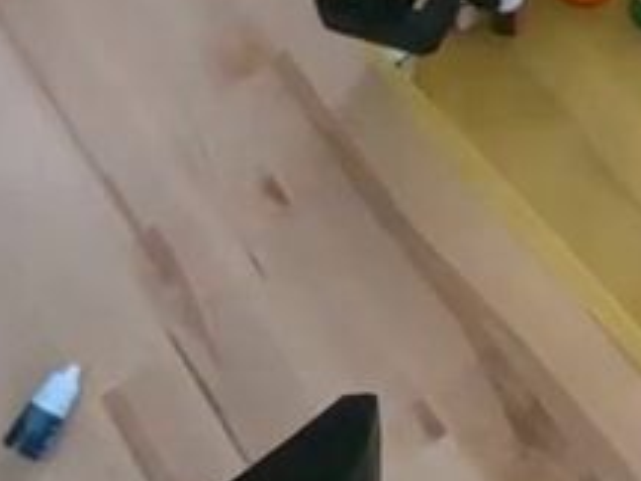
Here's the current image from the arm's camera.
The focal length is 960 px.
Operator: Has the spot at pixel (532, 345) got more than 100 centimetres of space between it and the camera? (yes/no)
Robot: no
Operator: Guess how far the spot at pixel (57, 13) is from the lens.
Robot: The camera is separated from the spot at pixel (57, 13) by 57.8 centimetres.
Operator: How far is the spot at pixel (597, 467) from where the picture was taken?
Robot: From where the picture was taken, the spot at pixel (597, 467) is about 43.0 centimetres away.
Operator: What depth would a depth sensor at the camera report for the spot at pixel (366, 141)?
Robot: In camera coordinates, the spot at pixel (366, 141) has a depth of 51.3 centimetres.
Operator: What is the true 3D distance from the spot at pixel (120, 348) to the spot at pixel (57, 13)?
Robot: Measured in 3D, the distance from the spot at pixel (120, 348) to the spot at pixel (57, 13) is 20.5 centimetres.
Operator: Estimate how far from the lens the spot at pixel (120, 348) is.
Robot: In this image, the depth of the spot at pixel (120, 348) is roughly 49.7 centimetres.
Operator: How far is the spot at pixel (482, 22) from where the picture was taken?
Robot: Along the camera's viewing axis, the spot at pixel (482, 22) is 52.3 centimetres out.
